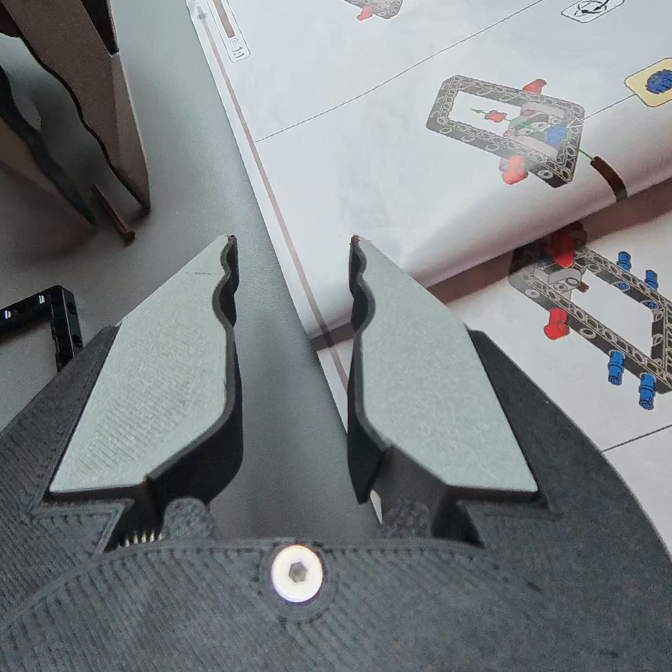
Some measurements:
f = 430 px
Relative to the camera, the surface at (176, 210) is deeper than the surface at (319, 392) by 0.027 metres.
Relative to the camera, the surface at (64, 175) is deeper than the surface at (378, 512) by 0.022 metres.
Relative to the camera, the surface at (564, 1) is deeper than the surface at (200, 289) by 0.074 metres.
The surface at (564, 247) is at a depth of 0.164 metres.
